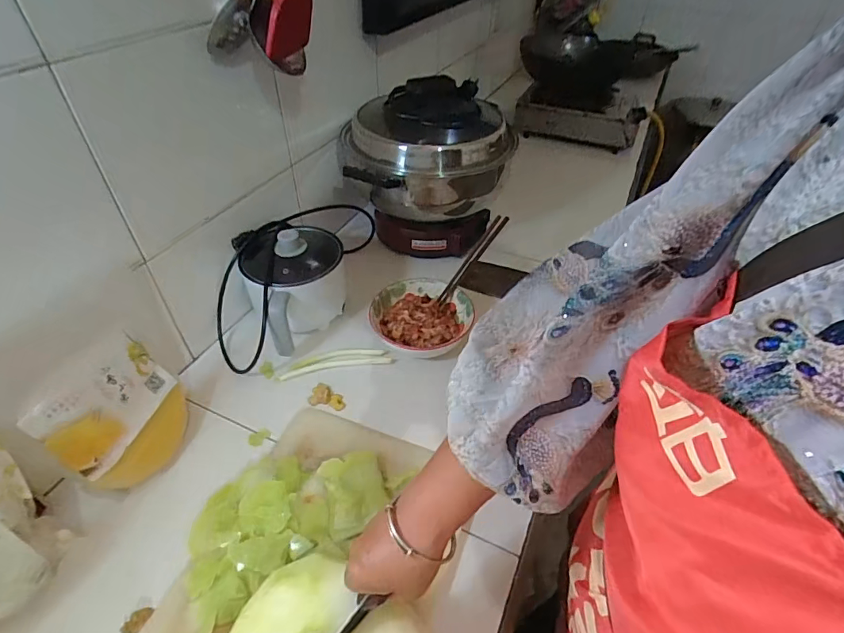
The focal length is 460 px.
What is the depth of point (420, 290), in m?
0.781
